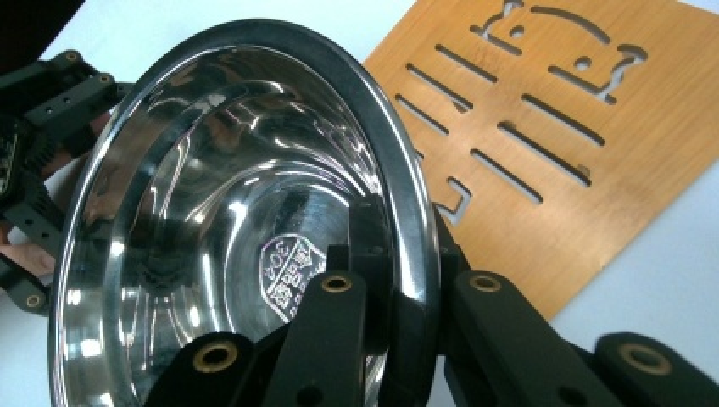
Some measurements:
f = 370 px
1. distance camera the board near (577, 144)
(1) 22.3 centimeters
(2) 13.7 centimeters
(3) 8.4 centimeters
2
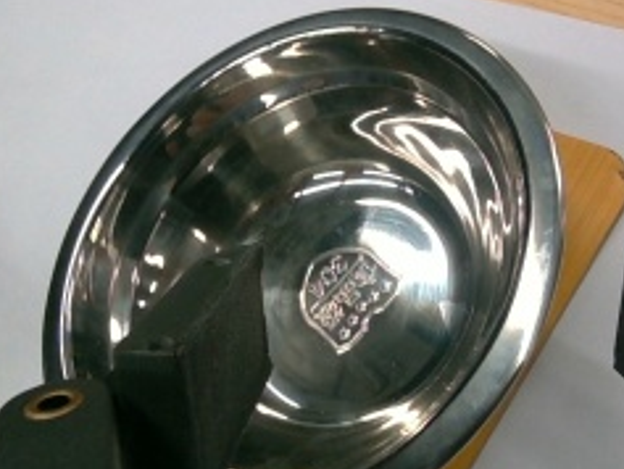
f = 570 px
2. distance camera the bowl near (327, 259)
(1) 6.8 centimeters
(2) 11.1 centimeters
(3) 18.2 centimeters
3
